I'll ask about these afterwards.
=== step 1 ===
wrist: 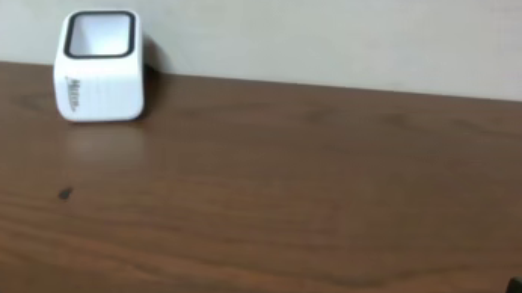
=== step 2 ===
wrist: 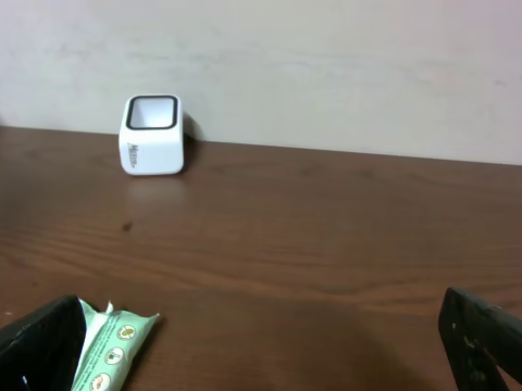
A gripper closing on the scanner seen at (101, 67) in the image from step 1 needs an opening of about 88mm.
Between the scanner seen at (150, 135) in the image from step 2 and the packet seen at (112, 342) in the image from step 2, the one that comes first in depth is the packet.
